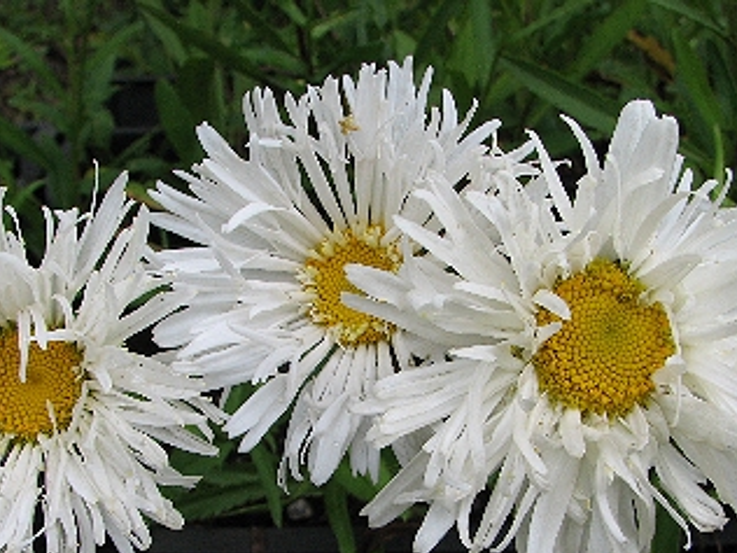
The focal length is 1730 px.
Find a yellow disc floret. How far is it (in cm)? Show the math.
Location: (602, 344)
Endpoints: (591, 411), (616, 264)
Size in pixels = √((616 - 591)² + (411 - 264)²) = 149 px
Physical size ≈ 2.6 cm
Depth = focal length × physical size / size in pixels = 1730 × 2.6 / 149 = 30.2 cm
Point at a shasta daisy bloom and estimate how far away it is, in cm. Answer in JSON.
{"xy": [598, 360], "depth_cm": 30.5}
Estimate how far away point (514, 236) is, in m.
0.293
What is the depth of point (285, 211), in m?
0.326
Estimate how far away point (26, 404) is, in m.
0.343
